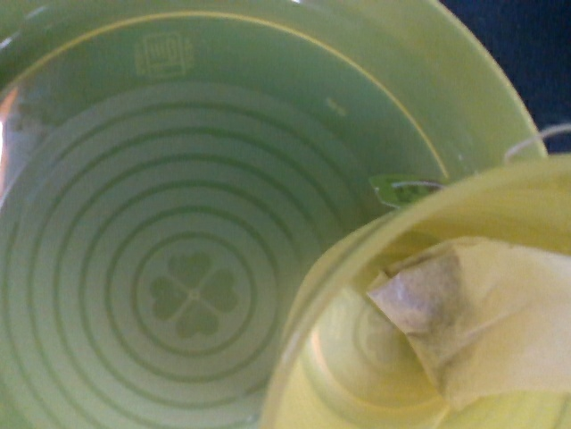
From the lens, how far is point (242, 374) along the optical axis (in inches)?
5.80

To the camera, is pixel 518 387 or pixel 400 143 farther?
pixel 400 143

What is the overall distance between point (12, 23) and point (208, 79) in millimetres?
54

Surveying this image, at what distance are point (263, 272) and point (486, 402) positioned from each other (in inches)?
2.55

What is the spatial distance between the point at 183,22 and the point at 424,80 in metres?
0.065

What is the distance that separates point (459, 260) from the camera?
0.117 metres

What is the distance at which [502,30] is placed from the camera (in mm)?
145

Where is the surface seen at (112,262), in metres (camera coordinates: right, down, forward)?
(-0.047, 0.013, 0.147)

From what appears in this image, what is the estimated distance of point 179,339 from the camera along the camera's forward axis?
0.483 feet

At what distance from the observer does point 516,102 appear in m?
0.131

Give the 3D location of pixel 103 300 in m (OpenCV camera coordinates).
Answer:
(-0.050, 0.023, 0.147)

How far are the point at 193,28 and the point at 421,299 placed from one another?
0.091 m

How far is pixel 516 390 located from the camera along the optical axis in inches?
4.55

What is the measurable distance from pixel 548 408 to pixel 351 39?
0.329 ft

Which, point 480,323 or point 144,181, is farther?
point 144,181

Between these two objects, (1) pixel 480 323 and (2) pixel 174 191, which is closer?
(1) pixel 480 323

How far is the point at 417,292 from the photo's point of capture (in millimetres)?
129

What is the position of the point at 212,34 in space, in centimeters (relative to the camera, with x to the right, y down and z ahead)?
(-2.0, -4.8, 14.5)

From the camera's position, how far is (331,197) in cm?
14.6

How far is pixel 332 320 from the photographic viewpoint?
0.475 ft

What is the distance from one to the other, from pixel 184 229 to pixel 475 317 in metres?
0.076
